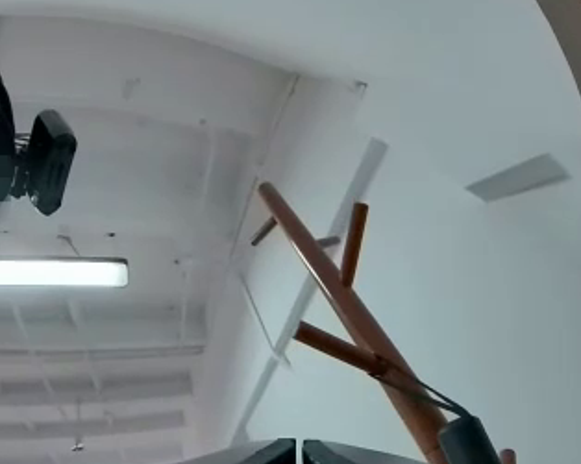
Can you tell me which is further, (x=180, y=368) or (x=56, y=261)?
(x=180, y=368)

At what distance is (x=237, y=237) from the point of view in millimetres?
2146

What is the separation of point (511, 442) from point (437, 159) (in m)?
0.790

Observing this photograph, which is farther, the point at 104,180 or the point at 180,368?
the point at 180,368

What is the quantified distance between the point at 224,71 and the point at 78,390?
11.354 ft

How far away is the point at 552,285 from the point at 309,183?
3.586ft

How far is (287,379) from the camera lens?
4.627ft

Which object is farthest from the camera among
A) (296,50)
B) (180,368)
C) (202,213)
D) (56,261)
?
(180,368)

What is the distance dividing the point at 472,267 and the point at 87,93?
1.960 meters

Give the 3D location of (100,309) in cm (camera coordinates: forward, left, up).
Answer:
(221.6, 172.8, -62.4)

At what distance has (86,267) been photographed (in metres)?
1.547

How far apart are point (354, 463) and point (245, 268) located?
6.323 ft

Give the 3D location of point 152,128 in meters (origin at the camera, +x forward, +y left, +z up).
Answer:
(1.637, 0.827, 0.650)

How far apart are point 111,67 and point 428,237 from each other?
1.750 meters

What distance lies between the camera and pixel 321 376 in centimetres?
117.5

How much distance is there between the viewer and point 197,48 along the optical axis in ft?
4.803

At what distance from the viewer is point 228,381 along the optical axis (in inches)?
82.57

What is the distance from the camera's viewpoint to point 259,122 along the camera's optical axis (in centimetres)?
181.1

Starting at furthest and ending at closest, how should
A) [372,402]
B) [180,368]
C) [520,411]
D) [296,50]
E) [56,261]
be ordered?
[180,368] → [56,261] → [296,50] → [372,402] → [520,411]

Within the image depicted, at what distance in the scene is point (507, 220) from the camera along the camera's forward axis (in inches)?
24.69

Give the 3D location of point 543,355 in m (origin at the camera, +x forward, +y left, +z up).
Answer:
(0.472, -0.606, -0.265)

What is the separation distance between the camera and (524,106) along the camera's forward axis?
1.540 feet

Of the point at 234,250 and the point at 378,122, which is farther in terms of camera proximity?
the point at 234,250
